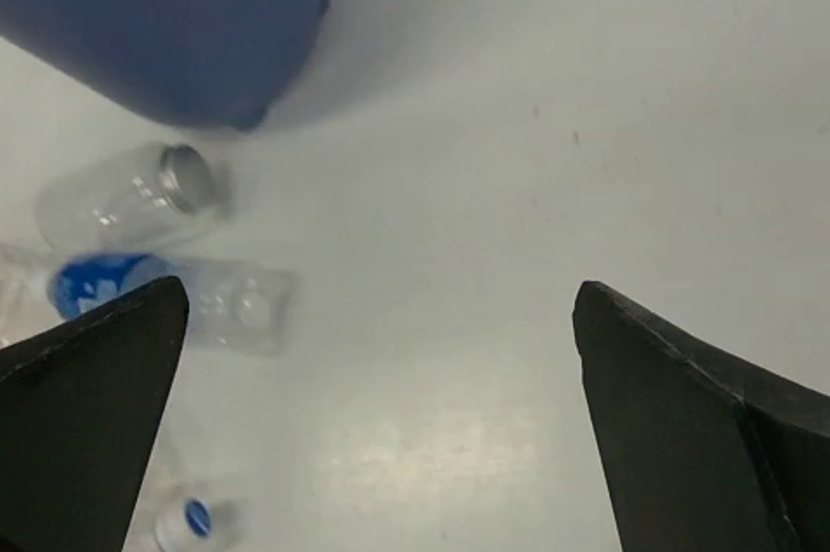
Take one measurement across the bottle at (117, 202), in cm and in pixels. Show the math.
Actual size ≈ 14.6 cm
Edge pixels: (39, 225), (215, 175)
Size in the image = √((215 - 39)² + (225 - 175)²) = 183 px
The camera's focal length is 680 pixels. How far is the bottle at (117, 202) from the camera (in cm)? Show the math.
Distance = focal length × actual size / size in the image = 680 × 14.6 / 183 = 54.3 cm
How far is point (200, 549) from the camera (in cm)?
45.6
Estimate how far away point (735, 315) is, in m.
0.387
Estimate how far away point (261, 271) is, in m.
0.515
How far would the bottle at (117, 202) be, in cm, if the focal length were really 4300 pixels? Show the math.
Distance = focal length × actual size / size in the image = 4300 × 14.6 / 183 = 343.1 cm
